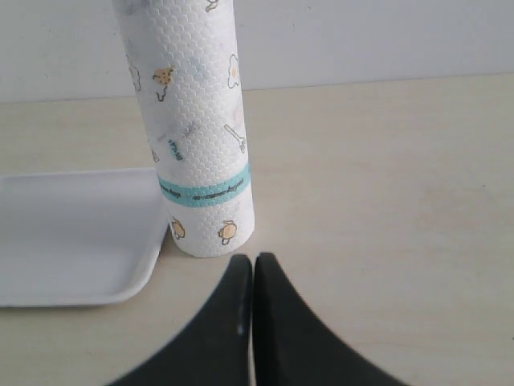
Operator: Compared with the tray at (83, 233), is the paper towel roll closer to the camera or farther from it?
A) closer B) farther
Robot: A)
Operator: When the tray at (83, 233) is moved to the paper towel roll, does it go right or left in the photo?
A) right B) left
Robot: A)
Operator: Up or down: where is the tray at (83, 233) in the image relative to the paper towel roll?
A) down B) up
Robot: A)
